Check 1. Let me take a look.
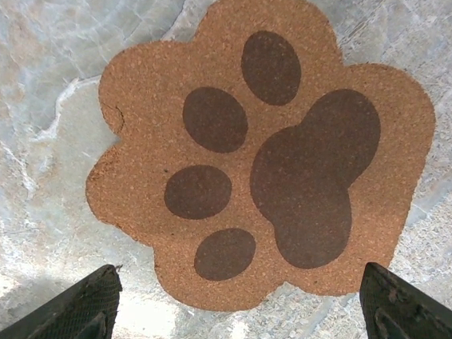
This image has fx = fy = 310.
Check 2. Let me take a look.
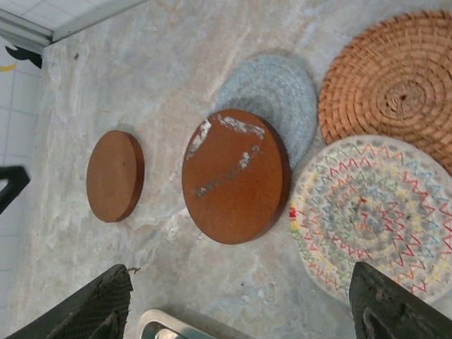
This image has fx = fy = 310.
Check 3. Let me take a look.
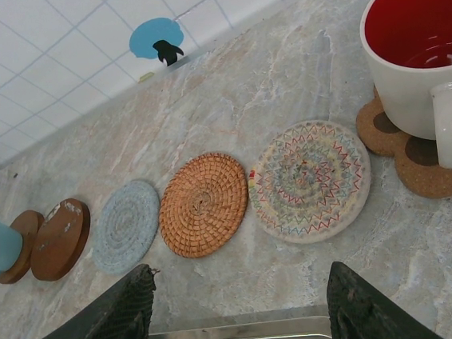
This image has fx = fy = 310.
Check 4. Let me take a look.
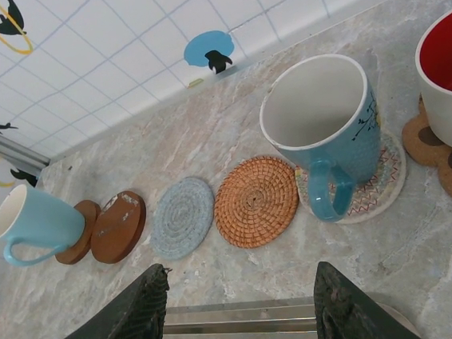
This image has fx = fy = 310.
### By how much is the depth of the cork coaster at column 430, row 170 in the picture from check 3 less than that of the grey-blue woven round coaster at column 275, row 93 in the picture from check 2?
39 mm

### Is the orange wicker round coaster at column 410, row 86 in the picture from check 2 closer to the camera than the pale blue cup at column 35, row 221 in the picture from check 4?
yes

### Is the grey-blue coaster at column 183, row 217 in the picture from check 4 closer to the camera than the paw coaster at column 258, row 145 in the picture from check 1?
no

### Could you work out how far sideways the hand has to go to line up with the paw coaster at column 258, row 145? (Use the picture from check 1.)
right by 6 mm

